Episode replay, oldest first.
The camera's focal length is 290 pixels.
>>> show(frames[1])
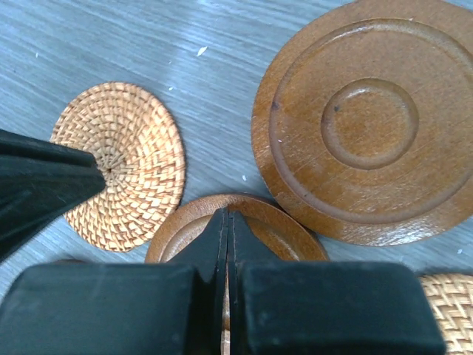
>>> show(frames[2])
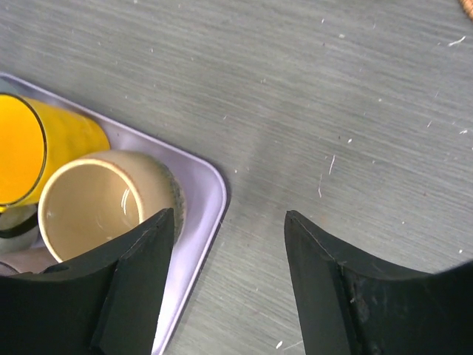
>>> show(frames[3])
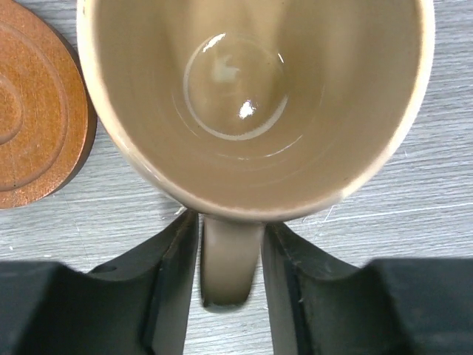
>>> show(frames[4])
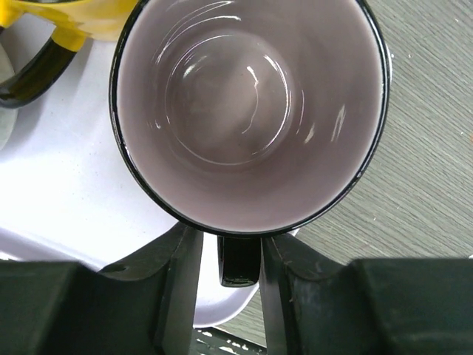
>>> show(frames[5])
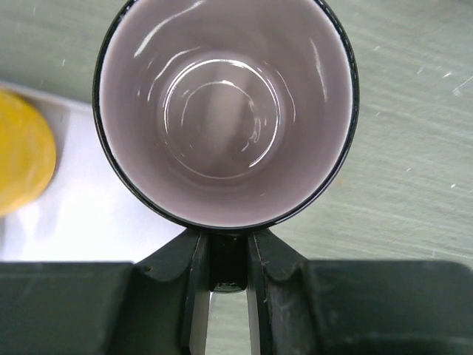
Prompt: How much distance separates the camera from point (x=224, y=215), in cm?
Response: 10.6

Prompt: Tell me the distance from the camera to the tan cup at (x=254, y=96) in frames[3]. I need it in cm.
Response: 14.3

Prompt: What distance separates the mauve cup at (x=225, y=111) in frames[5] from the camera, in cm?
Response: 14.3

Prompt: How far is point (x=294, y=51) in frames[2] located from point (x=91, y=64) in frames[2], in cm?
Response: 20.9

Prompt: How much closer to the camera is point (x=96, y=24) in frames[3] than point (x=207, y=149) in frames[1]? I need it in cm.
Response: 9.2

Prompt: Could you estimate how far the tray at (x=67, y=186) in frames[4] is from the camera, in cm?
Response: 17.5

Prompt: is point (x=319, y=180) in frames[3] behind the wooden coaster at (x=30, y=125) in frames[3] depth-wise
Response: no

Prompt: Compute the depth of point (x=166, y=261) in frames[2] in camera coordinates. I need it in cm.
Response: 13.3

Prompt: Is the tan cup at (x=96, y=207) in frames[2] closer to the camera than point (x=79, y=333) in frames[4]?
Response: no

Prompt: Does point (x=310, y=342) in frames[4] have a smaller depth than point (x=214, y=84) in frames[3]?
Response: yes

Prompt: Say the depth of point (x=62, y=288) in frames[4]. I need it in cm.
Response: 3.7

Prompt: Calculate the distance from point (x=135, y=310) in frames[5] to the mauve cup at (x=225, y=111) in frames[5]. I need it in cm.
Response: 11.8

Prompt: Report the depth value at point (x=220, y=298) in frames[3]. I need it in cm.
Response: 10.6

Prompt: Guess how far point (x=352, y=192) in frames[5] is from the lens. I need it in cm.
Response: 24.3

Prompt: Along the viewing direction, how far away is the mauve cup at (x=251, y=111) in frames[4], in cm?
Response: 16.0

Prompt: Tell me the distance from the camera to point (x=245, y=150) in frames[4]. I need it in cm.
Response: 15.9

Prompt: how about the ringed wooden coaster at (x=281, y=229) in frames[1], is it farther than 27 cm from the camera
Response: no

